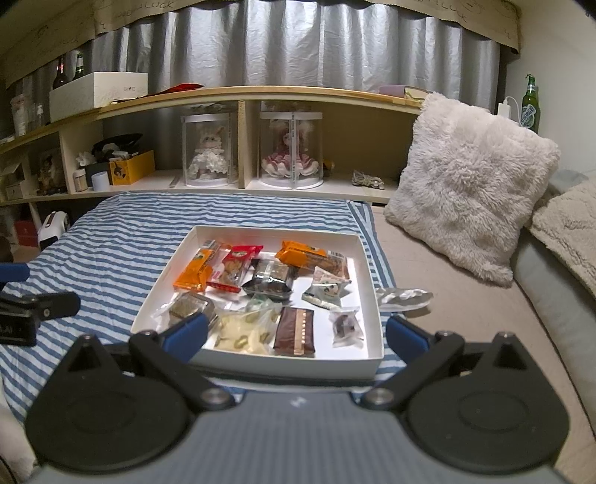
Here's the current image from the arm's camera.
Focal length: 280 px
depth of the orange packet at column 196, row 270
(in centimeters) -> about 43.6 centimeters
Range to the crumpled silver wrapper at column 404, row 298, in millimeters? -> about 431 millimeters
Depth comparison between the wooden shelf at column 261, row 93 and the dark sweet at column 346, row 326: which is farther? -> the wooden shelf
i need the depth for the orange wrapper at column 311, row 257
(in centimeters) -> about 46.4 centimeters
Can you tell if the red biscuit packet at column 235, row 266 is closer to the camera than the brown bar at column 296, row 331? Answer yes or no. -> no
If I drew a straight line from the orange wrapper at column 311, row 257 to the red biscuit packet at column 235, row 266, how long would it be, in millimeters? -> about 128 millimeters
